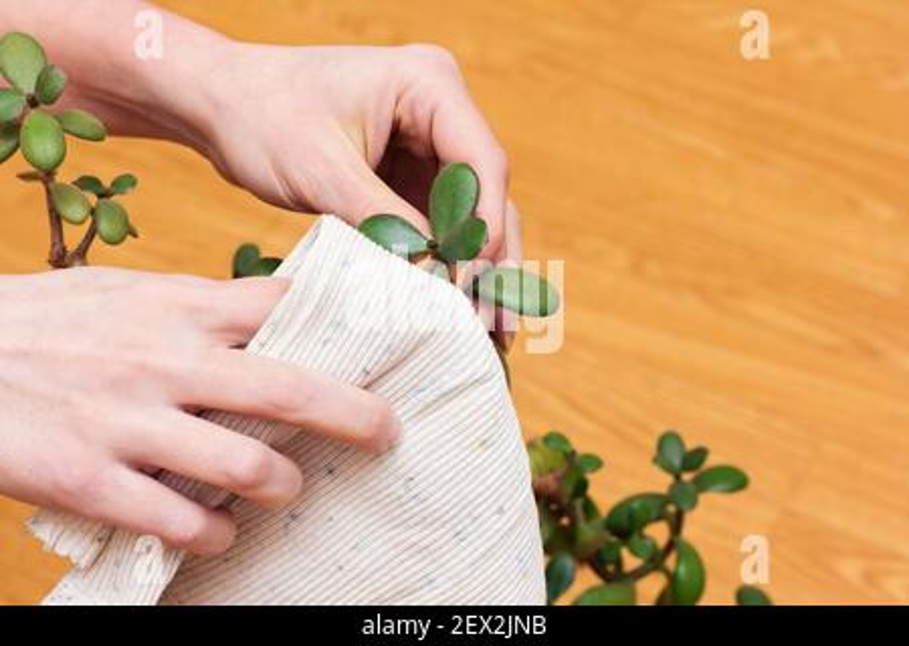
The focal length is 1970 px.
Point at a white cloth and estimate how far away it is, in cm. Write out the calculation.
Location: (354, 495)
Edges: (47, 600), (495, 366)
Span in pixels = √((495 − 47)² + (600 − 366)²) = 505 px
True span ≈ 18.0 cm
Depth = focal length × true span ÷ span in pixels = 1970 × 18.0 ÷ 505 = 70.2 cm
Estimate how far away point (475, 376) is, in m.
0.69
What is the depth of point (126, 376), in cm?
68.6
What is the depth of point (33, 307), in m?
0.71
